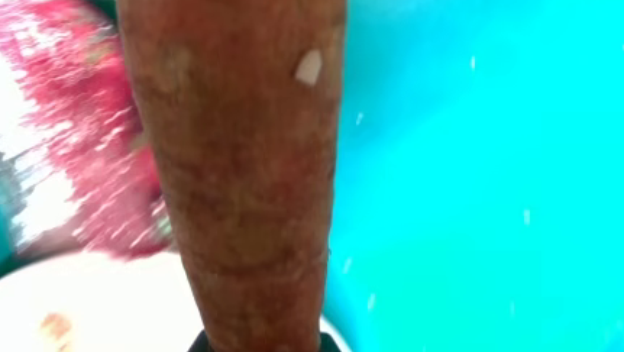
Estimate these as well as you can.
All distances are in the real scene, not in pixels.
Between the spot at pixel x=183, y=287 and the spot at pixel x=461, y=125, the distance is 11.9 centimeters.
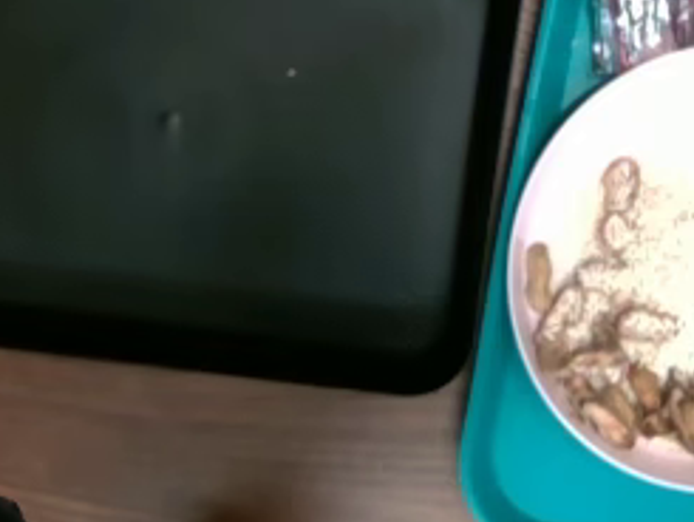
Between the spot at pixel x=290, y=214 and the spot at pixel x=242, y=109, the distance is 4.7 centimeters.
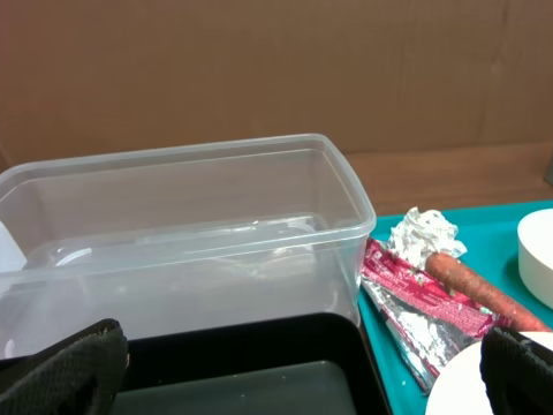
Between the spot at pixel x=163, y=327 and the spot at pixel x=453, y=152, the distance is 51.6 centimeters.
